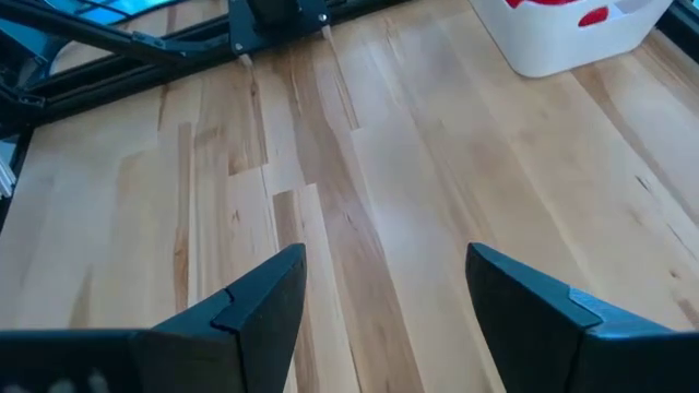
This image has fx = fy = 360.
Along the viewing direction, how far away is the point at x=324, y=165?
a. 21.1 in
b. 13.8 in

b

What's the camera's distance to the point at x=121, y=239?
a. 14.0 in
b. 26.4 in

a

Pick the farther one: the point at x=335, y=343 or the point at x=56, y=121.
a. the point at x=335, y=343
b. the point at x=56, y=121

b

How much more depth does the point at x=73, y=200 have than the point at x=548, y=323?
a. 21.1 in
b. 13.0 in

b

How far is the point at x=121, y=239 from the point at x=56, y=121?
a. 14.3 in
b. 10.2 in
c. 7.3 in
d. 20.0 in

b

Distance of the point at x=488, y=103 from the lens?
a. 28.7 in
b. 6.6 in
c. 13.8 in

c

